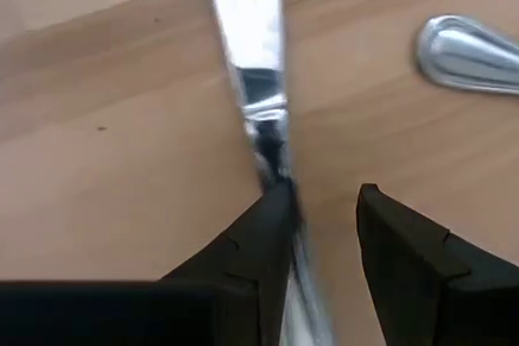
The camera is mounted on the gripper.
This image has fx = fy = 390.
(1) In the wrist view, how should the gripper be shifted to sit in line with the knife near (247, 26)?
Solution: Left: 2.1 centimetres and up: 4.7 centimetres.
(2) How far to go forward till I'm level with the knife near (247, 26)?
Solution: 1.7 centimetres.
